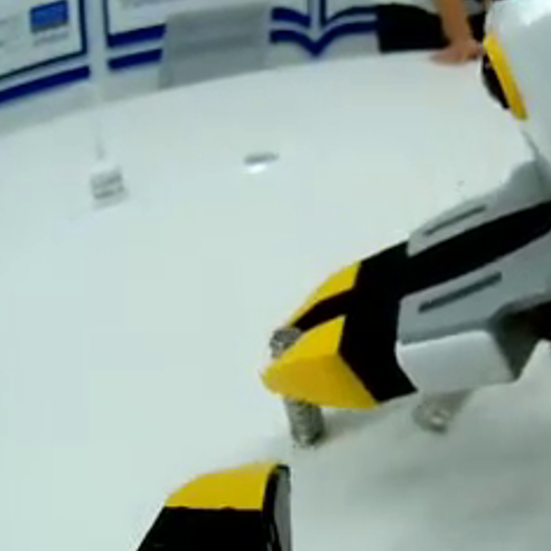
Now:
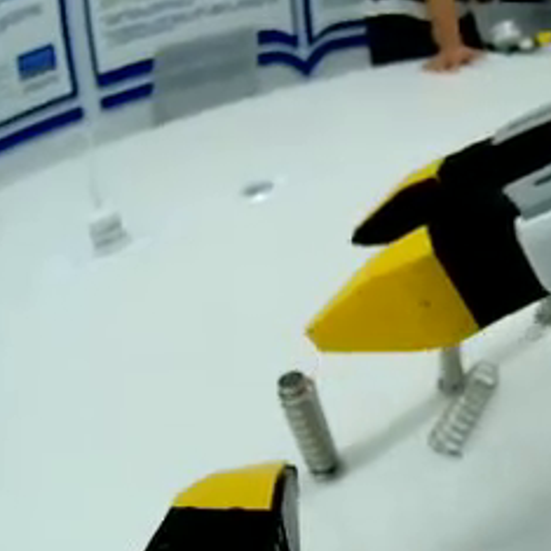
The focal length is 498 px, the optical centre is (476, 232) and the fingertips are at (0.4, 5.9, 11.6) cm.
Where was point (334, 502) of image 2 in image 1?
[317, 469]
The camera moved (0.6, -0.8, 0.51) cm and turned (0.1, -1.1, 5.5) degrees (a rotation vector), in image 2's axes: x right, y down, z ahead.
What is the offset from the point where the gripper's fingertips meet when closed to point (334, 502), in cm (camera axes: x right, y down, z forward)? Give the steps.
In image 1: (317, 469)
Lens distortion: too large to triangulate
Depth ≈ 18.5 cm
Right of the camera ≈ -6.1 cm
Down from the camera ≈ 11.6 cm
From the fingertips = (right, down, depth) - fingertips = (-6.1, 11.6, 18.5) - (0.4, 5.9, 11.6) = (-6.5, 5.7, 6.9) cm
Between the fingers? no
